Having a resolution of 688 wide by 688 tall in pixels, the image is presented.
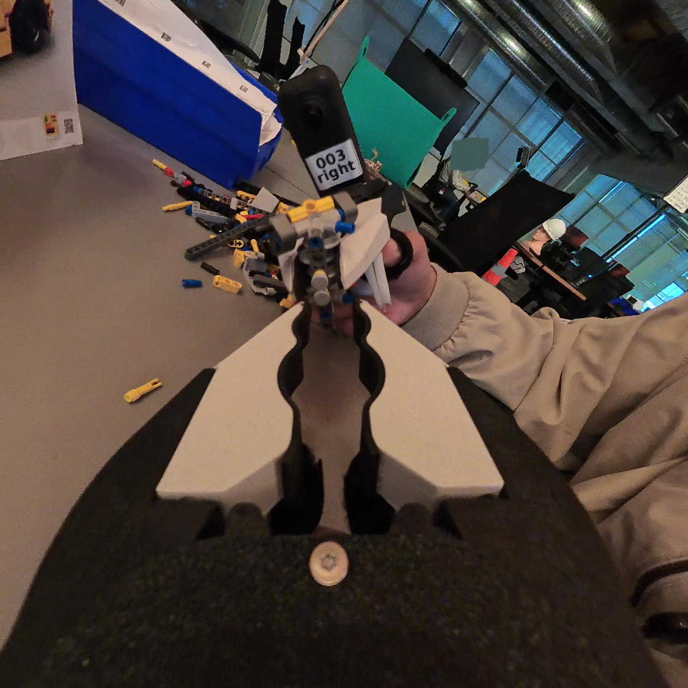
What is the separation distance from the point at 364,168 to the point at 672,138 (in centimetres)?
645.5

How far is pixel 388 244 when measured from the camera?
8.08 inches

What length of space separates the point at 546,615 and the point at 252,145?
45.1cm

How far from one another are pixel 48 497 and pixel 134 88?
0.42 m

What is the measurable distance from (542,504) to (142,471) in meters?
0.08

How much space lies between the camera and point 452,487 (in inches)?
2.60

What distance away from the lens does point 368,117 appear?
1172 millimetres

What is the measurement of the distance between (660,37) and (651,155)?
1874 mm

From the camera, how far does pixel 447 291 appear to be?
0.33 m

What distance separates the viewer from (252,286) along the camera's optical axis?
0.989 ft

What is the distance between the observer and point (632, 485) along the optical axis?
12.58 inches

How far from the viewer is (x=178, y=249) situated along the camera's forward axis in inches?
11.02

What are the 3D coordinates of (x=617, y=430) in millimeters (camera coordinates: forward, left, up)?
(358, -285, -89)

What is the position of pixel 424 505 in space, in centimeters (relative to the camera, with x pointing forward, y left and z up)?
(6.6, -1.5, -3.1)

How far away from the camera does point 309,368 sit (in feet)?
0.90

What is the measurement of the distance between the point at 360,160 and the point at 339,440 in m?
0.22

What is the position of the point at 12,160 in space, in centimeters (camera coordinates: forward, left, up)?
(24.1, 25.6, 14.2)

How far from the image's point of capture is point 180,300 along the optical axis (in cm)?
24.3
